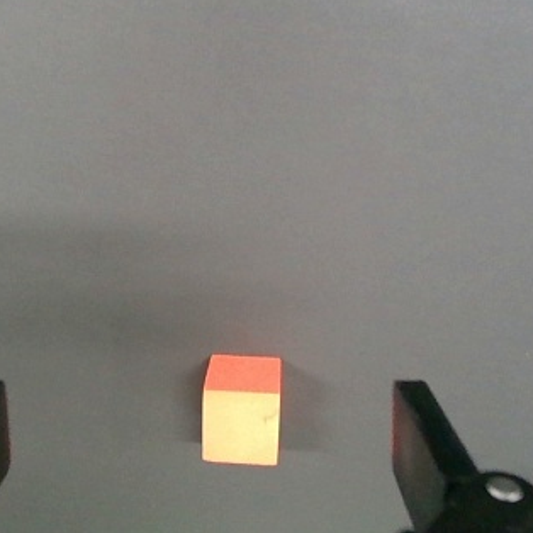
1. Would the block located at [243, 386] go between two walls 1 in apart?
No
